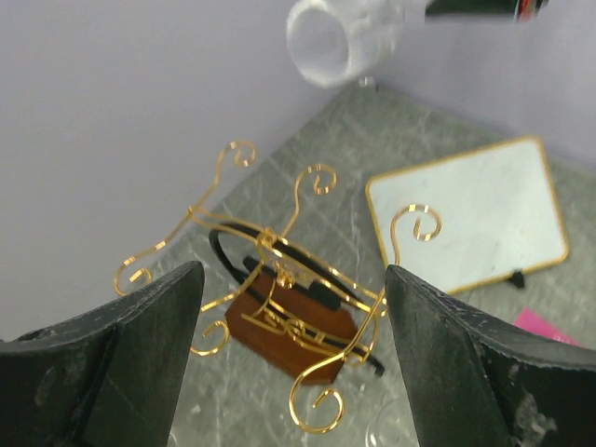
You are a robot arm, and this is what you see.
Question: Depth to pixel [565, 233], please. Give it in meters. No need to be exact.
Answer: 0.64

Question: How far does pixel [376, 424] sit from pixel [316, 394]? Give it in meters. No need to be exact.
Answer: 0.10

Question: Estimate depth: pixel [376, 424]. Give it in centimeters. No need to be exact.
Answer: 52

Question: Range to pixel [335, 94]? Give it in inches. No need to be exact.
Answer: 36

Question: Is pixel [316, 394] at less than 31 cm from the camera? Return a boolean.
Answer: false

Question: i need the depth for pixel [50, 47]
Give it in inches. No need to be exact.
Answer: 16

